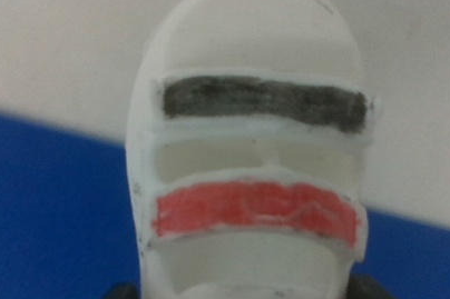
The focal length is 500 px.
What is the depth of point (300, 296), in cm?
9.0
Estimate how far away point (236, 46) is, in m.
0.092
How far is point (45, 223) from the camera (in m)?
0.172
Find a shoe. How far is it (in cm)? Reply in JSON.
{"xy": [252, 166], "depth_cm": 9.1}
